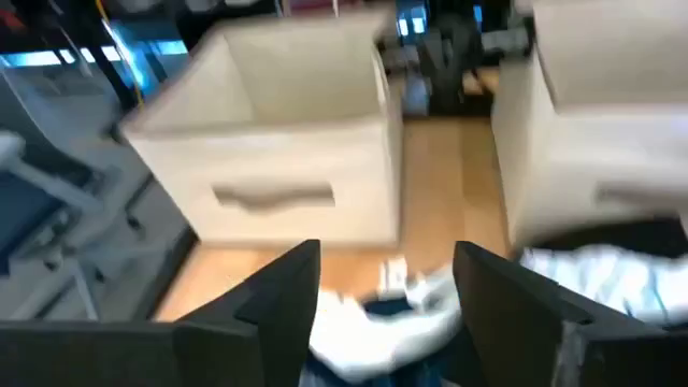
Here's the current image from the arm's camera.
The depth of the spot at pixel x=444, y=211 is 0.488 m.
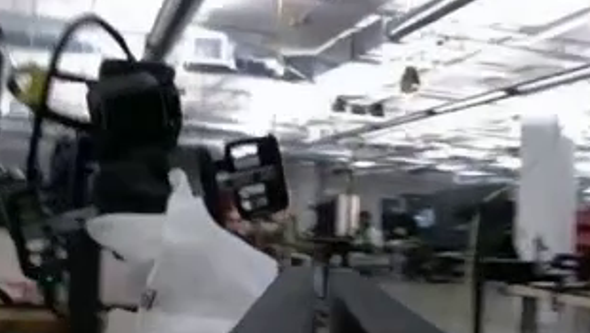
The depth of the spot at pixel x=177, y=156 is 0.400 m.
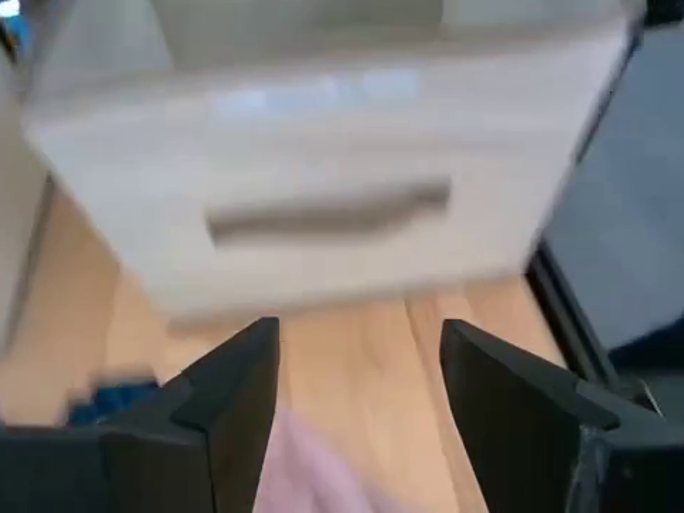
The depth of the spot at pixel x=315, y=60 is 0.204 m.
